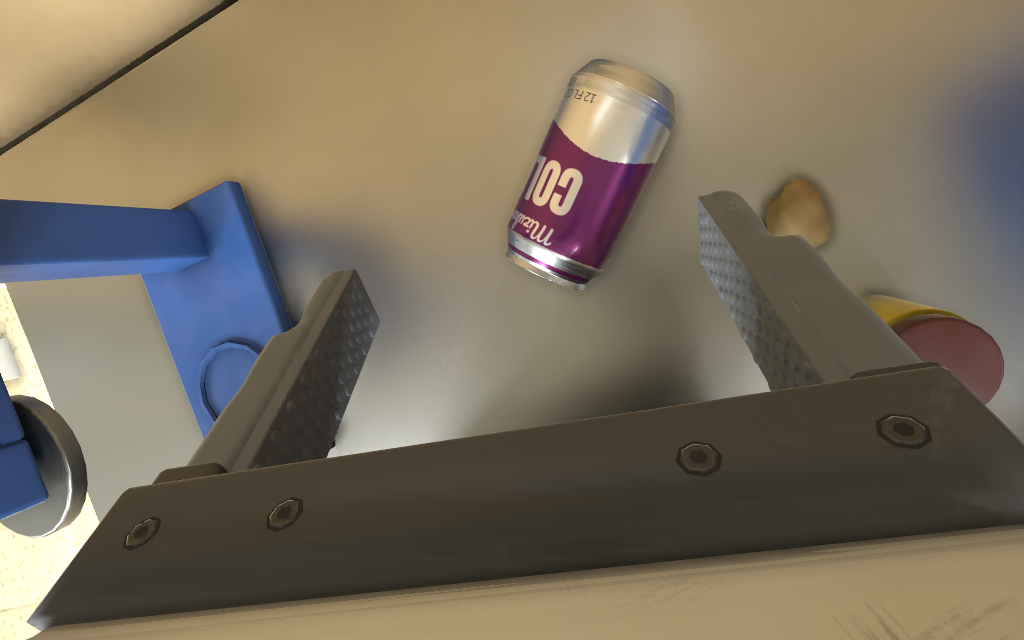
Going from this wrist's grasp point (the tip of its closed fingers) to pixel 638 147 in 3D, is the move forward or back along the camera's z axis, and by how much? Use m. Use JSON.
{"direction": "forward", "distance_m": 0.132}

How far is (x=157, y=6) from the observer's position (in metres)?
0.404

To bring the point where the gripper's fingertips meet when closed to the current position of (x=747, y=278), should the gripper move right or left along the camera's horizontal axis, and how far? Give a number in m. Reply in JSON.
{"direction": "right", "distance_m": 0.044}

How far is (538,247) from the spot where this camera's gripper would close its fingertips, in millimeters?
149

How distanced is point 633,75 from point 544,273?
0.115 metres

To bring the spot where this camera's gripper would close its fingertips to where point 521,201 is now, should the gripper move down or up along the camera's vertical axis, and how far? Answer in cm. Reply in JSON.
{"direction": "up", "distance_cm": 5.4}

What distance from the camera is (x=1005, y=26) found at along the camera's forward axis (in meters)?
0.278

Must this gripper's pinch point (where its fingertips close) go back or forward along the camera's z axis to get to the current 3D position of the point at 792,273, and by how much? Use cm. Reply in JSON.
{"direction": "back", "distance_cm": 5.1}

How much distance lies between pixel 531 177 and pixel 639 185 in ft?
0.204

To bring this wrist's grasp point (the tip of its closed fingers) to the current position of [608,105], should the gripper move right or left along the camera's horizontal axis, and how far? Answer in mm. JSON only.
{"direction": "right", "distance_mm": 47}

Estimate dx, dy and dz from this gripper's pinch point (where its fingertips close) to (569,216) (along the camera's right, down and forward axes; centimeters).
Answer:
(2.8, -4.1, 13.9)

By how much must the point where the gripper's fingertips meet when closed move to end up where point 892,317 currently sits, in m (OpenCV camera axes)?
(0.180, 0.015, 0.101)

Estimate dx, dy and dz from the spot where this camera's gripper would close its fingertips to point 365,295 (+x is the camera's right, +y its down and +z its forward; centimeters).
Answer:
(-4.8, 0.9, 0.5)

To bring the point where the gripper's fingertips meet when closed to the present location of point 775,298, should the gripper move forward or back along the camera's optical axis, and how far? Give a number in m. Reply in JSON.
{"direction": "back", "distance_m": 0.055}

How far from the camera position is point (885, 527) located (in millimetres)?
47

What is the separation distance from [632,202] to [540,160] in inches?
2.29

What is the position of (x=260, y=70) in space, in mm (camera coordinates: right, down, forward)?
(-194, -193, 405)

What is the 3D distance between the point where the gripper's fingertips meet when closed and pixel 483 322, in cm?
23.5

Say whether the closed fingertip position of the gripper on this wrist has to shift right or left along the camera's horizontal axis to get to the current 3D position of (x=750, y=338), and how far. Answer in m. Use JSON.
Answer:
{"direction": "right", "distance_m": 0.047}

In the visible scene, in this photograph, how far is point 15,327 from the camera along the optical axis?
1.820 m
